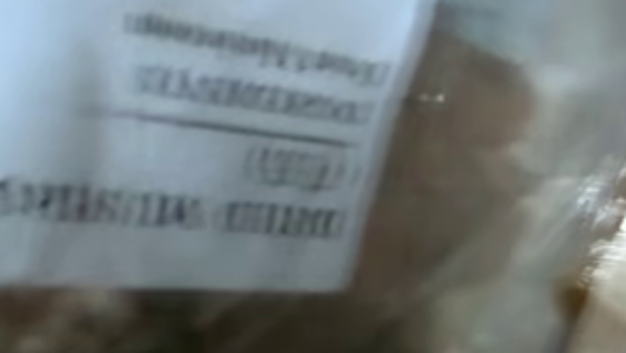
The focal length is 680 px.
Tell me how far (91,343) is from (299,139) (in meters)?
0.026

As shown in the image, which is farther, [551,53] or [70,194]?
[551,53]

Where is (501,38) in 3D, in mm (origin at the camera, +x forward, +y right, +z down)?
(74, 18, -14)

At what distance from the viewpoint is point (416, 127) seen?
2.72 inches

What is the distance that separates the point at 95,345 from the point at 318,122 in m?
0.029

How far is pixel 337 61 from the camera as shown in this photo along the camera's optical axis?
0.062 m

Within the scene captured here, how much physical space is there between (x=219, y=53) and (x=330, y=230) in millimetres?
20

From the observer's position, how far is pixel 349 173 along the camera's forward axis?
6.6 centimetres

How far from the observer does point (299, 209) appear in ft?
0.212

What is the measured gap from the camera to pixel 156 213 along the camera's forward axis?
5.9 centimetres

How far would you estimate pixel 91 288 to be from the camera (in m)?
0.058

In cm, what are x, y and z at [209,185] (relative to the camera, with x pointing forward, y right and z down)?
(6.0, -0.9, 0.1)

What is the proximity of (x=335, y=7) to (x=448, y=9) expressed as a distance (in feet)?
0.041

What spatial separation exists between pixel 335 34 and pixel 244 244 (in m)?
0.021

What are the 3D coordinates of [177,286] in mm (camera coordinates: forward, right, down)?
(62, -12, 10)

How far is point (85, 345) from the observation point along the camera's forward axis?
59mm

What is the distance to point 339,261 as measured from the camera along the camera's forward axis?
0.068 metres

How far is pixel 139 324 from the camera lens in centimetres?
6.1

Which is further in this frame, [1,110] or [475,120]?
[475,120]

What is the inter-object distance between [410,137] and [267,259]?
18 mm

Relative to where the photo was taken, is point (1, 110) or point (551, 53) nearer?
point (1, 110)
